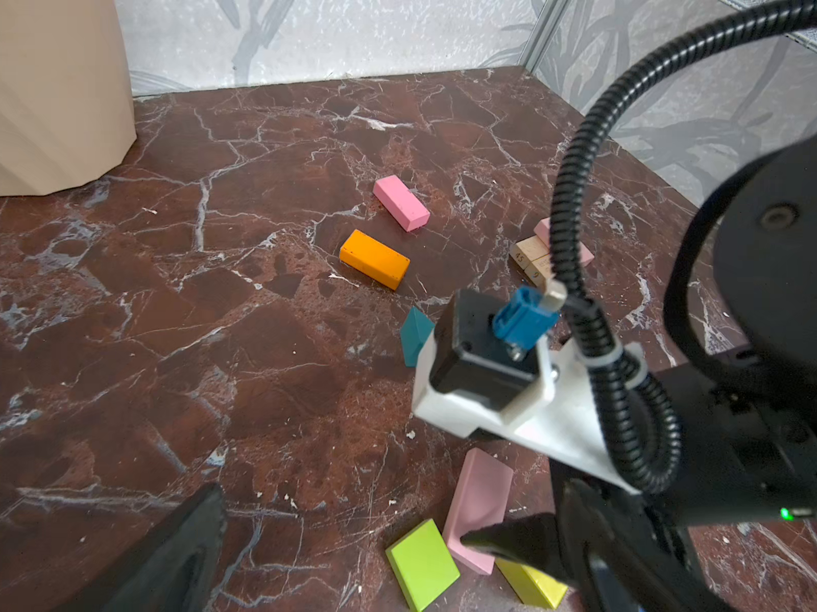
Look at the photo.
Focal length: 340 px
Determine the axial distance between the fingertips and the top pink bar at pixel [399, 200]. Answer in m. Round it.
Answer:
0.30 m
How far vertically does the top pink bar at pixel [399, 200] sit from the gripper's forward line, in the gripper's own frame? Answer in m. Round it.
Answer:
0.02 m up
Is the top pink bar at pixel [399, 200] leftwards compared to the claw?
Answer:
No
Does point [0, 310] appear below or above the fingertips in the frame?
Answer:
Above
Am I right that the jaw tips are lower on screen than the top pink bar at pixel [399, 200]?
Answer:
Yes
